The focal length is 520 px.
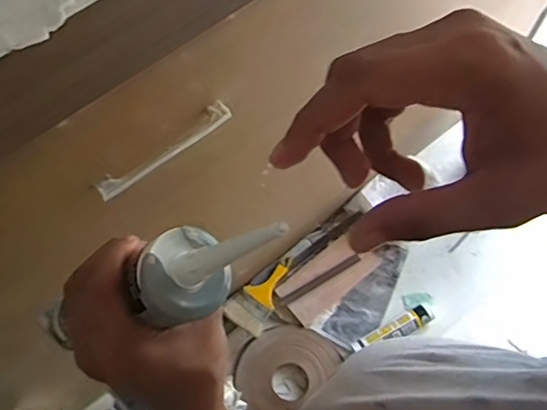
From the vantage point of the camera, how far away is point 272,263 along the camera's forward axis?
1.328m

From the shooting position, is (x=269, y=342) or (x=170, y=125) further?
(x=269, y=342)

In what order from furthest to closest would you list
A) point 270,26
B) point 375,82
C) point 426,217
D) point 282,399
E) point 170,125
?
point 282,399
point 270,26
point 170,125
point 426,217
point 375,82

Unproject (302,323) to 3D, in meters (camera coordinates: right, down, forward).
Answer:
(0.071, 0.288, 1.267)

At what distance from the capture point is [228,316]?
1.273 meters

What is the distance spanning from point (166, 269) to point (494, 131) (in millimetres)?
173

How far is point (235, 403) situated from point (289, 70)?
28.87 inches

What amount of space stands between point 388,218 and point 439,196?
2.3 cm

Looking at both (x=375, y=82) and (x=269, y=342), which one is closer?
(x=375, y=82)

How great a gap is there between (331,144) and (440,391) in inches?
8.80

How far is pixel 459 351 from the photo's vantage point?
43.7 centimetres

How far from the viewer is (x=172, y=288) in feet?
0.907

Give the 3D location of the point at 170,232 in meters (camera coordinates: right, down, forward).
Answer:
(-0.056, 0.015, 0.287)

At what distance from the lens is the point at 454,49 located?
0.189 meters

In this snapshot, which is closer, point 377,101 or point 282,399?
point 377,101

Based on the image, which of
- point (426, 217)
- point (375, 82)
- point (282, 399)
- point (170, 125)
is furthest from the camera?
point (282, 399)

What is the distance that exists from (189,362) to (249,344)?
95.4 centimetres

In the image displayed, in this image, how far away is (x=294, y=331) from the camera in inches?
49.81

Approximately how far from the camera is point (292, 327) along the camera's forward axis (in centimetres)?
126.8

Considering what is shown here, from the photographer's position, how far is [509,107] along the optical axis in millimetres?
195

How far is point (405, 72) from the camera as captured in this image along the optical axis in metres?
0.193

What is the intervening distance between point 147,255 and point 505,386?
0.791 feet

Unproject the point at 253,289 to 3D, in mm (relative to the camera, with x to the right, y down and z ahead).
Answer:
(-50, 210, 1294)
